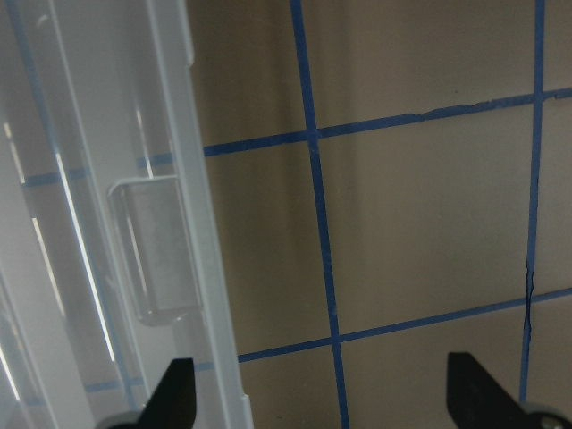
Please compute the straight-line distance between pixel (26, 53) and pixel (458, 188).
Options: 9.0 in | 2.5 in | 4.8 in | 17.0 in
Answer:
17.0 in
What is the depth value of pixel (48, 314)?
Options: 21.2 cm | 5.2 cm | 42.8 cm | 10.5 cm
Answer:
42.8 cm
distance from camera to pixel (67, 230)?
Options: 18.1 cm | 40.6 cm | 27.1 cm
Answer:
40.6 cm
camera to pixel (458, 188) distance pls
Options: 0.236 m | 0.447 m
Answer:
0.447 m
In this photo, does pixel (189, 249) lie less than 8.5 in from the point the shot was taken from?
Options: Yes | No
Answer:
No
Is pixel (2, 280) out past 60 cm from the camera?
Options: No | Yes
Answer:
No
